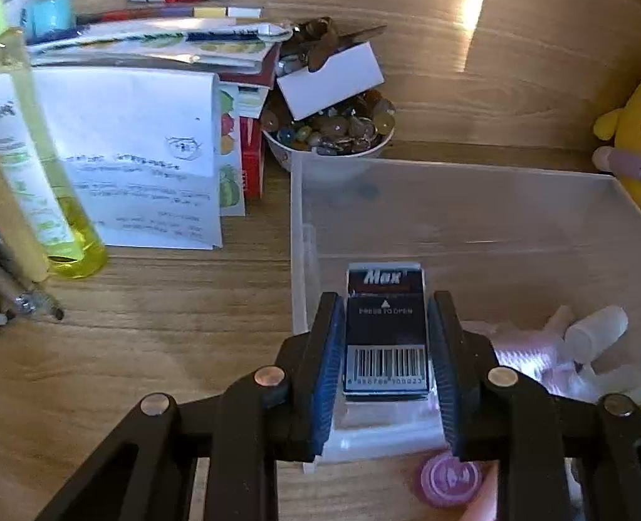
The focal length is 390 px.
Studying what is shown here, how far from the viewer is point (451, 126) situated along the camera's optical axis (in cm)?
36.7

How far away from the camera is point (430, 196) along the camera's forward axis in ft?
0.801

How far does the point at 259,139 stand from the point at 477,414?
0.237 meters

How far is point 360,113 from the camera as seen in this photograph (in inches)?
11.41

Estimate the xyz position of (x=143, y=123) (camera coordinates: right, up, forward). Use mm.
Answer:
(-97, 68, 181)

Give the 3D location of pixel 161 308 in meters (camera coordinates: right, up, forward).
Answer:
(-0.105, -0.033, 0.236)

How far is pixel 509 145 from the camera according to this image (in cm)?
38.8

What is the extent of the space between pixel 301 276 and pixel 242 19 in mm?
171

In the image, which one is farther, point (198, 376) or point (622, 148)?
point (622, 148)

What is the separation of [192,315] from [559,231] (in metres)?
0.294

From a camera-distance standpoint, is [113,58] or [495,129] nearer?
[113,58]

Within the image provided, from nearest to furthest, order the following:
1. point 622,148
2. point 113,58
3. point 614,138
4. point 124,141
point 113,58
point 124,141
point 622,148
point 614,138

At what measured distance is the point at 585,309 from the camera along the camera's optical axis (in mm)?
247

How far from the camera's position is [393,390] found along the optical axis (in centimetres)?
11.2

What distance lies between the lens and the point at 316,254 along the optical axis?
0.260m

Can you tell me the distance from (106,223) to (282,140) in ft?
0.475

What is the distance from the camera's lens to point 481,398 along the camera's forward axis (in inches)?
2.99

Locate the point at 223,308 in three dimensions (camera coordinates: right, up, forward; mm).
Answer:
(-63, -31, 241)

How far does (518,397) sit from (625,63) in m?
0.456

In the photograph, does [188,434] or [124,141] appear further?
[124,141]

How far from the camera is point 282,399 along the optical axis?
8.2 cm

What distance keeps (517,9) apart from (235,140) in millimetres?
281

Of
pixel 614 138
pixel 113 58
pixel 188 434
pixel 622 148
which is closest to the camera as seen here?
pixel 188 434
